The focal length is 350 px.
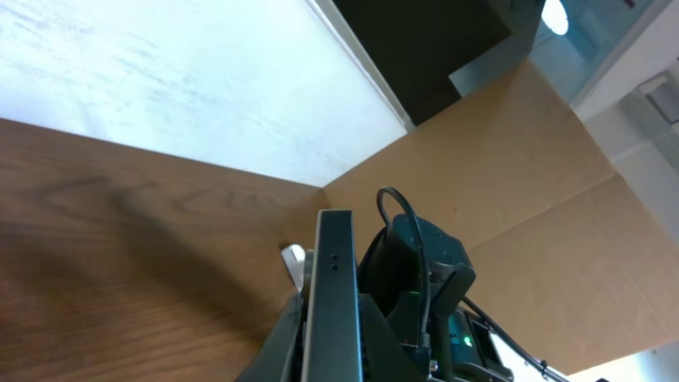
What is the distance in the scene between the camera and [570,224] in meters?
0.903

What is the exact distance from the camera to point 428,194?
3.497ft

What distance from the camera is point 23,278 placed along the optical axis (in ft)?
1.096

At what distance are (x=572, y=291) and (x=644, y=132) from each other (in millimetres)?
2775

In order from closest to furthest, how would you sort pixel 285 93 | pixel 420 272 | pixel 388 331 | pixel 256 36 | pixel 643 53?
pixel 388 331 < pixel 420 272 < pixel 256 36 < pixel 285 93 < pixel 643 53

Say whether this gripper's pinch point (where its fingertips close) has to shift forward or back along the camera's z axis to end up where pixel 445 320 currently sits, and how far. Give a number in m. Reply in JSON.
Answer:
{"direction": "forward", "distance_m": 0.161}

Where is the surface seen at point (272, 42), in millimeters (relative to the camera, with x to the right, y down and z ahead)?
(-101, -214, 493)

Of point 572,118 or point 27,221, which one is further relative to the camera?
point 572,118

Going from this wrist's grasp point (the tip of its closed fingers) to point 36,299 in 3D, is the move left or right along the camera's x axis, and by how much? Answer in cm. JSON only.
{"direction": "left", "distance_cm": 29.8}

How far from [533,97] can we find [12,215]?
1107mm

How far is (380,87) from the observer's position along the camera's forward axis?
0.775 metres

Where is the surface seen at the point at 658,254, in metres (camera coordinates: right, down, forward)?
(0.764, 0.151, 0.826)

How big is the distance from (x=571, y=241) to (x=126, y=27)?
3.399 ft

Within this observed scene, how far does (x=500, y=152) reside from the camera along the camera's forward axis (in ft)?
3.244

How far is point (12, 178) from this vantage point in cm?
37.1

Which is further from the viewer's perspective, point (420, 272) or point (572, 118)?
point (572, 118)

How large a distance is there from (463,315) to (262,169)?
66.6cm

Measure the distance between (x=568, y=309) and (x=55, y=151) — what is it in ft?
3.643

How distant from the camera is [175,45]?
42.0 centimetres

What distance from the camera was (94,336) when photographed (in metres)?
0.361

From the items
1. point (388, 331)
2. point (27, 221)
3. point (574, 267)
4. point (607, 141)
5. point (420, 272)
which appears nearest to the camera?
point (388, 331)

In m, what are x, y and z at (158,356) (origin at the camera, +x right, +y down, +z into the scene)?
(-0.220, 0.197, 0.410)

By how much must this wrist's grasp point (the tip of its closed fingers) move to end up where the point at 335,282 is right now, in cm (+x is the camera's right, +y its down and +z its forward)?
(-0.1, -1.2, -1.3)

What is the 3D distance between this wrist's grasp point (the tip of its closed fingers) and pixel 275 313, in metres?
0.596

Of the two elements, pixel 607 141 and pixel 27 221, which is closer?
pixel 27 221

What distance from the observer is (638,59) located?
1.863 meters

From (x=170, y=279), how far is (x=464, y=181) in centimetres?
82.6
